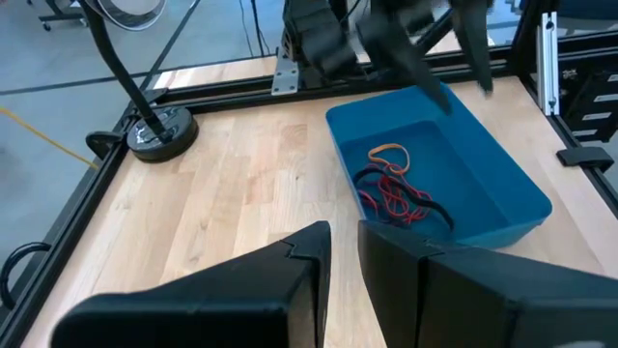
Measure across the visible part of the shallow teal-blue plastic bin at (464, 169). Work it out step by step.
Real size ~ 26.0 cm
Edge pixels: (366, 99), (499, 246)
Size in pixels = sqrt((499 - 366)**2 + (246 - 99)**2) = 198 px
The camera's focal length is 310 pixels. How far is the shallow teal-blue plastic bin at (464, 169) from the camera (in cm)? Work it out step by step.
Distance from the camera = focal length * real size / size in pixels = 310 * 26.0 / 198 = 40.7 cm
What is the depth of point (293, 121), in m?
0.560
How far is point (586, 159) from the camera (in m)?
0.404
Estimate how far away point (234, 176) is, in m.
0.497
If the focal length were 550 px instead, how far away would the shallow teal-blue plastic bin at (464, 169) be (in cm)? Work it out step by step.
Distance from the camera = focal length * real size / size in pixels = 550 * 26.0 / 198 = 72.2 cm
